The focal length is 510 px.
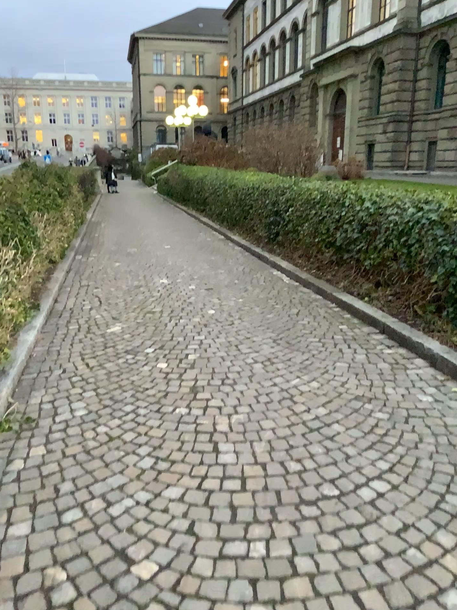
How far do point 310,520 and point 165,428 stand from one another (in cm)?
106

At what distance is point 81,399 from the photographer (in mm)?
3325

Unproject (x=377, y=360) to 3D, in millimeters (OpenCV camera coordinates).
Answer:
(1140, 428, 3905)

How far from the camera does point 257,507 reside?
2247 millimetres

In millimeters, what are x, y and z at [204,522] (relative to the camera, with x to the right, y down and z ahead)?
(-103, 916, 2159)

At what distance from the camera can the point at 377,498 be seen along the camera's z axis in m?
2.30

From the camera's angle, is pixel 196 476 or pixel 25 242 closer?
pixel 196 476

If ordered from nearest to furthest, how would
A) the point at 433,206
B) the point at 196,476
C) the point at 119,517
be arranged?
the point at 119,517
the point at 196,476
the point at 433,206

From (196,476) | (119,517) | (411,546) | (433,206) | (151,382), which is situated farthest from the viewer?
(433,206)

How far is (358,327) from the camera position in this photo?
4.70 meters

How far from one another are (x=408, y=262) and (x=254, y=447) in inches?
111

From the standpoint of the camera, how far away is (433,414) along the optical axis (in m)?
3.09

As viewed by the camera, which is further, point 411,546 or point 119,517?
point 119,517

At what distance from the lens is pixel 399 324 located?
14.7 feet

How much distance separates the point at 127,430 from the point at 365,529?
1411 millimetres

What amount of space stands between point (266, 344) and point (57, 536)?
2.51m

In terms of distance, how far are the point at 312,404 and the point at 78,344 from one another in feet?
7.02

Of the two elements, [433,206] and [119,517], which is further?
[433,206]

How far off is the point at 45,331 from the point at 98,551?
302cm

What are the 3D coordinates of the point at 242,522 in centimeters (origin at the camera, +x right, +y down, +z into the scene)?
(6, 92, 216)

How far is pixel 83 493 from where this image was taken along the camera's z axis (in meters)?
2.35

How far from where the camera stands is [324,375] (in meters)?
3.66

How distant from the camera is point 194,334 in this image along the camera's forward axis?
14.8 ft
